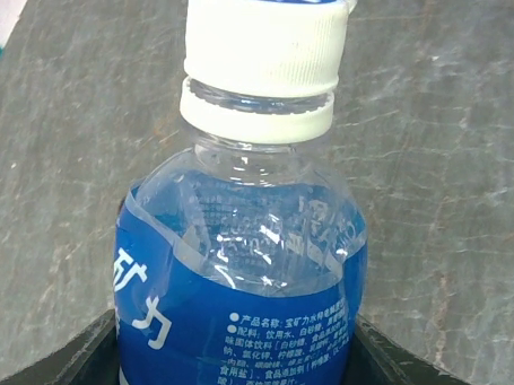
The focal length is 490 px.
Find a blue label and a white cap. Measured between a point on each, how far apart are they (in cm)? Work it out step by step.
Blue label: pixel (231, 352), depth ≈ 9.9 cm
White cap: pixel (263, 33), depth ≈ 8.1 cm
Difference across the image ≈ 5.7 cm
Depth difference = 9.9 - 8.1 = 1.8 cm
Total distance = √(difference across the image² + depth difference²) = √(5.7² + 1.8²) = 6.0 cm
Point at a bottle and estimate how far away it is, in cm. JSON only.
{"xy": [241, 247], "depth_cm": 9.6}
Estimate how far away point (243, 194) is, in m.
0.097
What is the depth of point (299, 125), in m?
0.090
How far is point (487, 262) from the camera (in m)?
0.272
